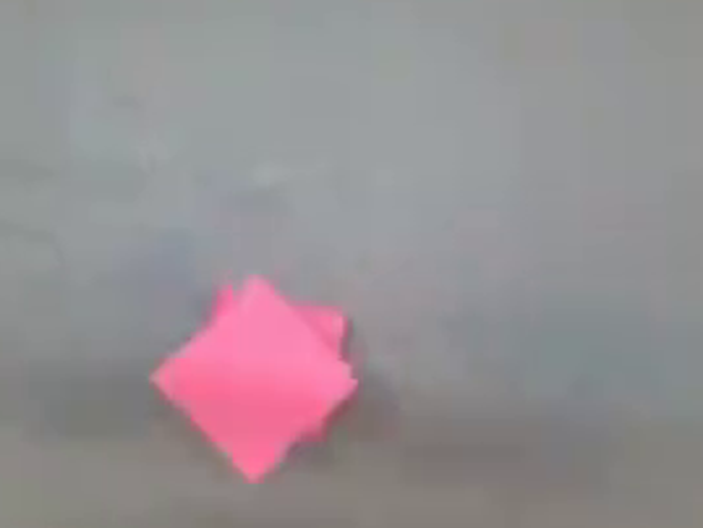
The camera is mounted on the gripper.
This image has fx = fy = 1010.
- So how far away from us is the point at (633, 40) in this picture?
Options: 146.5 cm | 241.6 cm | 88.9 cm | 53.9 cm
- 53.9 cm
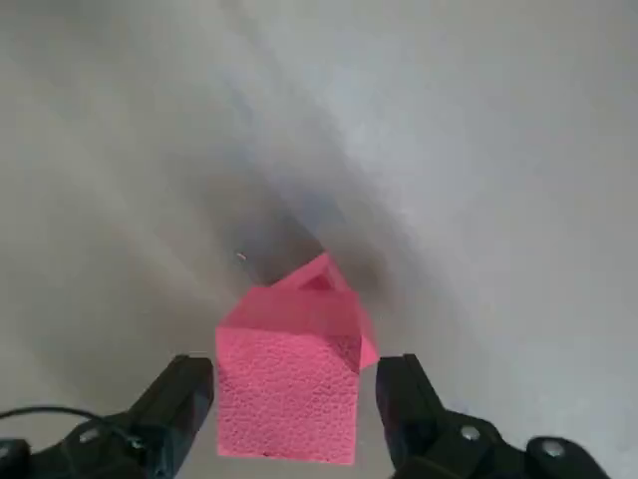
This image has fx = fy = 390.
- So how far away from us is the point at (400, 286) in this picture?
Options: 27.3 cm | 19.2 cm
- 27.3 cm
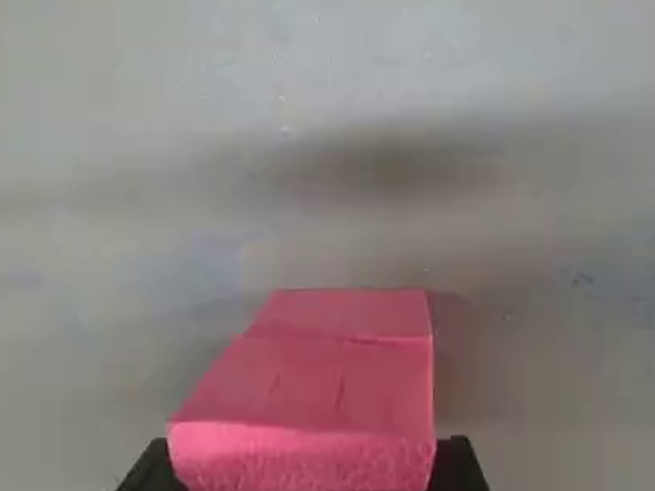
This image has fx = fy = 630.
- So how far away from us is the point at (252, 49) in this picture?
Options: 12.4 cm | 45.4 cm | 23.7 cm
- 23.7 cm
